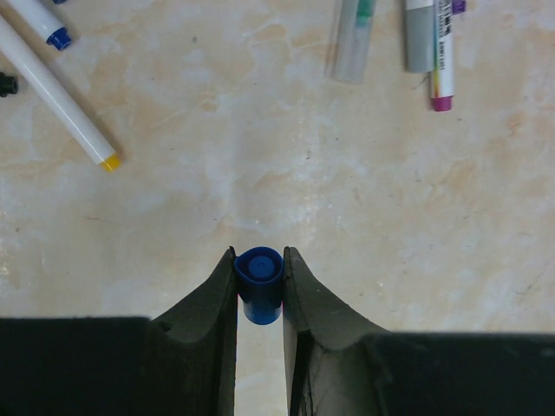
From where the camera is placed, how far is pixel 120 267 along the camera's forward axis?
179mm

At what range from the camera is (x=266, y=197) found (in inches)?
7.59

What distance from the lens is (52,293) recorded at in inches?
6.78

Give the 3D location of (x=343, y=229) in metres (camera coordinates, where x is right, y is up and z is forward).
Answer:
(0.037, -0.012, 0.211)

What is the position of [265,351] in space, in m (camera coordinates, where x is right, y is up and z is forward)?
(-0.007, -0.083, 0.215)

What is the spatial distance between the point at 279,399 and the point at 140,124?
0.580 feet

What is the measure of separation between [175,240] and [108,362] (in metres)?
0.156

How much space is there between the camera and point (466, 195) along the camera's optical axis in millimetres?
231

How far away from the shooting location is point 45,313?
17.3 cm

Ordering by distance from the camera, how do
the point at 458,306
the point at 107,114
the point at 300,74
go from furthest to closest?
the point at 458,306, the point at 300,74, the point at 107,114

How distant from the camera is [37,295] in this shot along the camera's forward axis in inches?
6.71

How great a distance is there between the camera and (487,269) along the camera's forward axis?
0.827 ft

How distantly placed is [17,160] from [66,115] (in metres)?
0.031

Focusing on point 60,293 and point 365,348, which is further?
point 60,293

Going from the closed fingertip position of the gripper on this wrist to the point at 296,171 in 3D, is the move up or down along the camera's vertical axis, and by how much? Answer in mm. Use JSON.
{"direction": "up", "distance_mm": 38}

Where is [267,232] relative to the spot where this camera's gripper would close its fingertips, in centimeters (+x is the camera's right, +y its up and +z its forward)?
(0.0, 0.6, 4.9)

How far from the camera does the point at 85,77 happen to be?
0.155m

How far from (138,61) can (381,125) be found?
125 mm

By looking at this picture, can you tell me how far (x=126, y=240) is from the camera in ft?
0.580

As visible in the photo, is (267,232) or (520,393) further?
(267,232)

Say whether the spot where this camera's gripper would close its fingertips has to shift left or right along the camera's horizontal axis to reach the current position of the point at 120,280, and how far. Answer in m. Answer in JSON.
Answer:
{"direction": "left", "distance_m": 0.072}

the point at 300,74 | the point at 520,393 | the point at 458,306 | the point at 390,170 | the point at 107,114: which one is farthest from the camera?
the point at 458,306

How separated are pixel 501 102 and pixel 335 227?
0.124m

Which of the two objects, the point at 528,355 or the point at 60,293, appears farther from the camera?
the point at 60,293

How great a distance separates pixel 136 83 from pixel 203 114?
3.2 centimetres

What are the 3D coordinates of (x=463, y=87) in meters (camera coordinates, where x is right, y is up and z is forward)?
(0.104, 0.067, 0.212)

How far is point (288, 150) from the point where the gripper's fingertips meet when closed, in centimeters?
6.5
